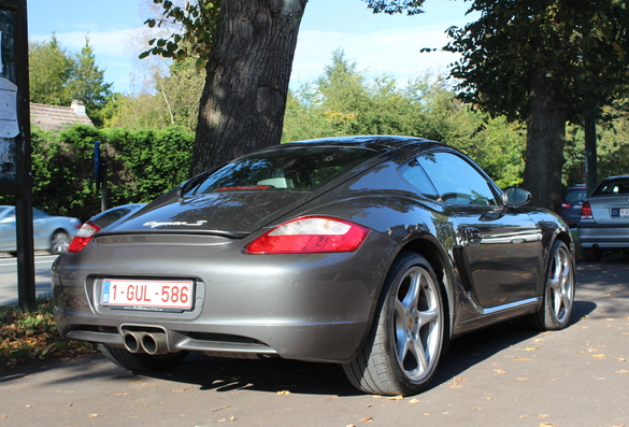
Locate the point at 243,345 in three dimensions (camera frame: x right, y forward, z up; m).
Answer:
(-0.33, 3.62, -0.62)

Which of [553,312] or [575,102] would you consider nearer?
[553,312]

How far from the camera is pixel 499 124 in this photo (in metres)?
42.0

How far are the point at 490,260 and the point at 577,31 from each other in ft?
40.0

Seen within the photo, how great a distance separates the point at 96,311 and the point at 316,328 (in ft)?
3.84

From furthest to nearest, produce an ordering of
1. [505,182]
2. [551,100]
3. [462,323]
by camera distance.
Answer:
1. [505,182]
2. [551,100]
3. [462,323]

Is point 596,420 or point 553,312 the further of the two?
point 553,312

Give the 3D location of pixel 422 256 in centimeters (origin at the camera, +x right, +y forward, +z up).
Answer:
(59, 426, -24)

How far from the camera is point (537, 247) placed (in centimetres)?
574

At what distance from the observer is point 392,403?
391 centimetres

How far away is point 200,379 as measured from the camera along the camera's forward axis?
15.2ft

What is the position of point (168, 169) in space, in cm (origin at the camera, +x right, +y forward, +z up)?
(-523, 2773, 158)

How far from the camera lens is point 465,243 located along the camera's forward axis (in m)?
4.68

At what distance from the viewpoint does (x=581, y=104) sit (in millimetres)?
16923

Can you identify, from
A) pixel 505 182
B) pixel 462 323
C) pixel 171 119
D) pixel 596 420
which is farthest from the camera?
pixel 171 119

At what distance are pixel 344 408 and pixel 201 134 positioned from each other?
416 cm

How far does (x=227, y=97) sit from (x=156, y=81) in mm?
44839

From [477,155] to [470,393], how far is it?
33.8m

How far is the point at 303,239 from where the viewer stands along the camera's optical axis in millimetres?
3659

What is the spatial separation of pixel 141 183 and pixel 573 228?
1533 centimetres

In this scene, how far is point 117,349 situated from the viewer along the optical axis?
15.3 ft

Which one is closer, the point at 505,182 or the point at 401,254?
the point at 401,254

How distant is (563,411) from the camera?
12.3ft
